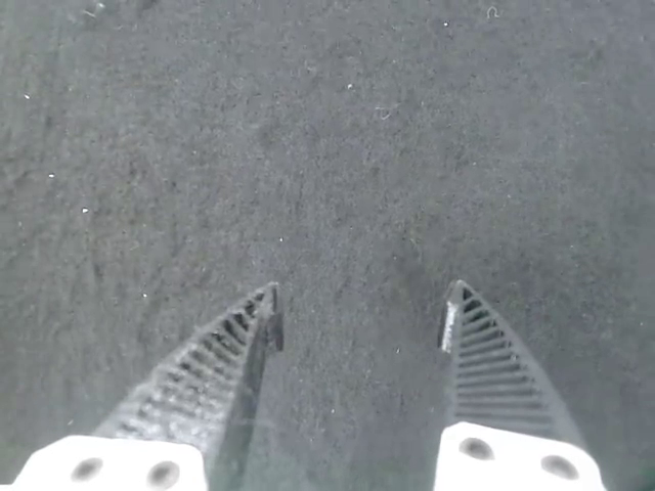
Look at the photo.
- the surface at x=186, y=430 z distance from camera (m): 0.08
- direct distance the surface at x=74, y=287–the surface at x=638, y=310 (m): 0.21
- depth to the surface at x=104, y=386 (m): 0.18
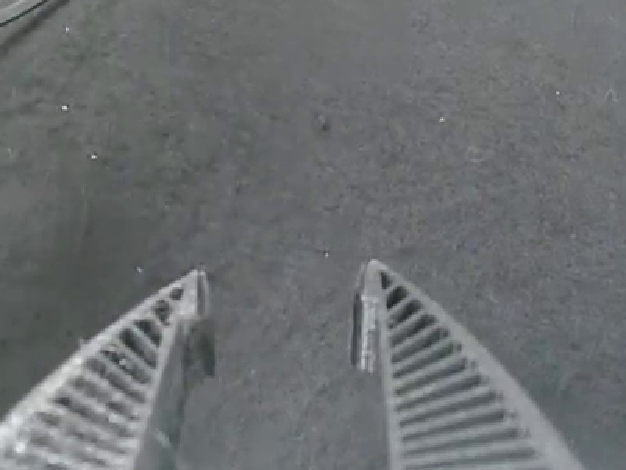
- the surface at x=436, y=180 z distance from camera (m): 0.24
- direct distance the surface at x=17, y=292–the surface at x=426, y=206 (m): 0.13
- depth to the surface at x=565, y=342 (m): 0.21
